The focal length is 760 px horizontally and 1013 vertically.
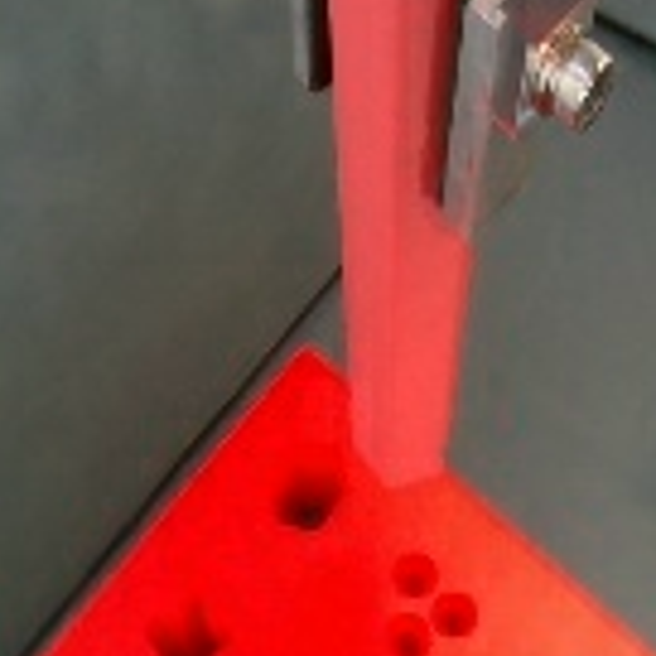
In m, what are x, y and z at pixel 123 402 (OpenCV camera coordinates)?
(-0.102, 0.028, 0.385)

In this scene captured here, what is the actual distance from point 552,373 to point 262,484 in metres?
0.174

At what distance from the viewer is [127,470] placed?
0.386m

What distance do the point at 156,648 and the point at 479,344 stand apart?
0.212 meters

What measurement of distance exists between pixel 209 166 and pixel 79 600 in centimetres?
17.7

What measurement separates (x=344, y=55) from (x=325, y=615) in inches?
8.50

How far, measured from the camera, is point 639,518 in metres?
0.374

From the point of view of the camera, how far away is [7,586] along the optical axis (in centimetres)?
35.6

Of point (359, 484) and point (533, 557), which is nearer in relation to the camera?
point (533, 557)

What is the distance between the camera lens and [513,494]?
385mm

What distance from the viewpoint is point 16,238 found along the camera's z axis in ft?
1.178

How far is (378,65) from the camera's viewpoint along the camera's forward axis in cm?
12.5

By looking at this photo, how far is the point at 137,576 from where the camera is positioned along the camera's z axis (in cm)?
32.5

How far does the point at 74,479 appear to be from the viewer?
0.372m

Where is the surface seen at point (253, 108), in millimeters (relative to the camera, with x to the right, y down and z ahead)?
(-42, -93, 425)

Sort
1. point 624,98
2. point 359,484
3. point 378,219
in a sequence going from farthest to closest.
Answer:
point 624,98
point 359,484
point 378,219

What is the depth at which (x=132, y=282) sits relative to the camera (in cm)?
38.8

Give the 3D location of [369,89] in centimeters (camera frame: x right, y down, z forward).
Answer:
(0.7, -3.2, 13.1)

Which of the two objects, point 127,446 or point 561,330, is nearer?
point 127,446

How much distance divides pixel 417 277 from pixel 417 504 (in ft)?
0.586

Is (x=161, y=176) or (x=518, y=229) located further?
(x=518, y=229)

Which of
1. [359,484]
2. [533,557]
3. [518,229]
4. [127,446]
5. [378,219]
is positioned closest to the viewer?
[378,219]

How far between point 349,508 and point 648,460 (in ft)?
0.547
